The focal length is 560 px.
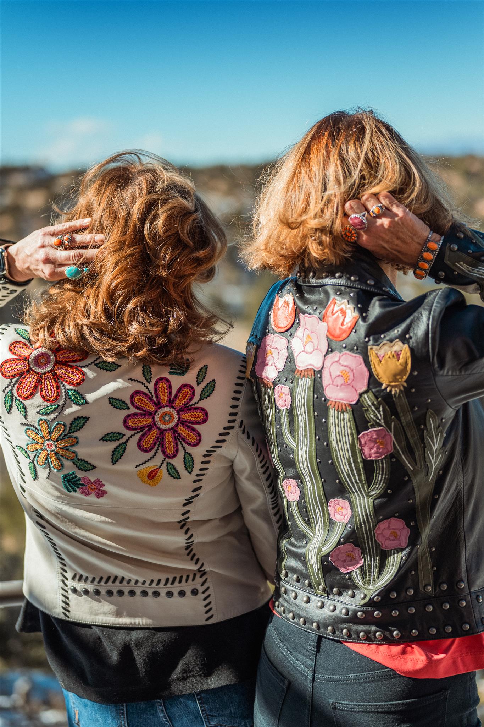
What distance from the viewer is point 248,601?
1062 millimetres

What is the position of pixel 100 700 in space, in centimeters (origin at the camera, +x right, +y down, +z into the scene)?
(-25, 60, 100)

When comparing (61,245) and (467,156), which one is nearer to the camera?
(61,245)

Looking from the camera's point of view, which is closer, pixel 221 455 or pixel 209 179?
pixel 221 455

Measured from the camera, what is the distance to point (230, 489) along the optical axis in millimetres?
1044

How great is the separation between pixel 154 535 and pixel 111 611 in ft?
0.53

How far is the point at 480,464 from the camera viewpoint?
2.81 feet

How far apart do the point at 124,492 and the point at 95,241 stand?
43 centimetres

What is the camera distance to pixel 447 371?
756mm

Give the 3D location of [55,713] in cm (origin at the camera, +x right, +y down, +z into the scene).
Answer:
(-78, 146, 236)

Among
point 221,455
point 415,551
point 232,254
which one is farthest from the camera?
point 232,254

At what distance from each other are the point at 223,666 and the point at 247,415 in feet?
1.48

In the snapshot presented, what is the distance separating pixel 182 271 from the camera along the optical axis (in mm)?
957

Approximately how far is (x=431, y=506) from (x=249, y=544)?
0.41 meters

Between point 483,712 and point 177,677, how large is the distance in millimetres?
2911

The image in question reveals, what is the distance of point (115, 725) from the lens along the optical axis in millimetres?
1011

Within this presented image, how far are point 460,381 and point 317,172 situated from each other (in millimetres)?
379

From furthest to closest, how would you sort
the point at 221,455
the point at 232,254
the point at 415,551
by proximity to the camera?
the point at 232,254, the point at 221,455, the point at 415,551

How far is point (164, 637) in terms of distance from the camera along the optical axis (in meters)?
1.00

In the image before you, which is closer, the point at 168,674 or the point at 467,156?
the point at 168,674

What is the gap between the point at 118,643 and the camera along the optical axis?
100cm

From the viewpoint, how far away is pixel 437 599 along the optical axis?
84cm

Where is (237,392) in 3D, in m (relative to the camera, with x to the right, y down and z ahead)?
(-0.01, 0.05, 0.99)
